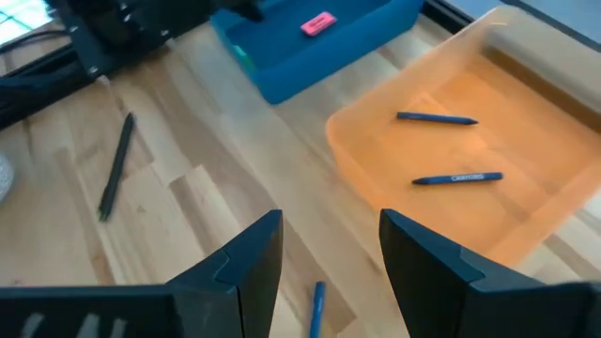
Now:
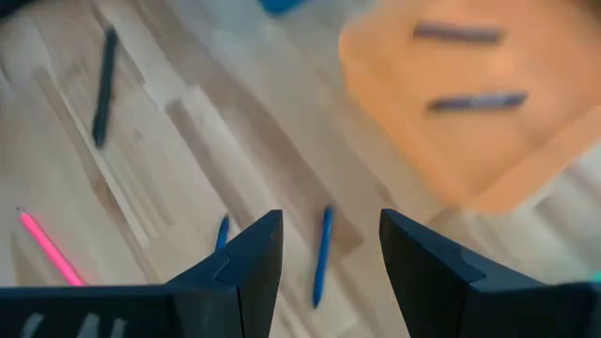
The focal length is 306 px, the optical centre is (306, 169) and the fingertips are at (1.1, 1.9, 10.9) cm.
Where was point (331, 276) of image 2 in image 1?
out of view
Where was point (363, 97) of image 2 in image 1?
[352, 175]
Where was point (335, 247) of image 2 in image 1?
[327, 325]
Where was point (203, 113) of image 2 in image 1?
[204, 190]
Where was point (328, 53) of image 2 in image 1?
[319, 138]
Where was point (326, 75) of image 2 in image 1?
[317, 157]
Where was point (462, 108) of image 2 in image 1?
[444, 183]
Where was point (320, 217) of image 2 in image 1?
[312, 293]
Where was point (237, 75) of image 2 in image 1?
[237, 156]
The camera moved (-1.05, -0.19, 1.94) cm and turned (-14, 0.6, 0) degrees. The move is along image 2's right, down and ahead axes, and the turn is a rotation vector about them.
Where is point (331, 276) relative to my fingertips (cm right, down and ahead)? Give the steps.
Same point in image 1: out of view, so can't triangulate
Depth by eye ≈ 26.9 cm
Right of the camera = (x - centre x) * depth / focal length = (331 - 306) * 26.9 / 306 = 2.2 cm
Down from the camera = (y - centre y) * depth / focal length = (276 - 169) * 26.9 / 306 = 9.4 cm
Offset = (right, down, depth) - fingertips = (2.2, 9.4, 26.9) - (1.1, 1.9, 10.9) = (1.1, 7.5, 16.0) cm
If I closed now, would that point be between the fingertips? no
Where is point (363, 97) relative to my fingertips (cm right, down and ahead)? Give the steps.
Same point in image 1: (352, 175)
Lens distortion: small
With the camera's turn undone = (352, 175) rotated by (14, -0.6, 0) degrees = (350, 99)
Disparity in x = 350 - 363 = -13 px
Pixels from centre = 350 - 306 = 44 px
Depth = (focal length * move right - pixels from centre * move ahead) / disparity = (306 * (-1.05) - 44 * 1.94) / (-13) = (-321.3 - 85.36) / (-13) = -406.66 / (-13) = 31.3 cm
Right of the camera = (x - centre x) * depth / focal length = (363 - 306) * 31.3 / 306 = 5.8 cm
Down from the camera = (y - centre y) * depth / focal length = (97 - 169) * 31.3 / 306 = -7.4 cm
Offset = (right, down, depth) - fingertips = (5.8, -7.4, 31.3) - (1.1, 1.9, 10.9) = (4.7, -9.3, 20.4) cm
If I closed now, would that point be between the fingertips? no
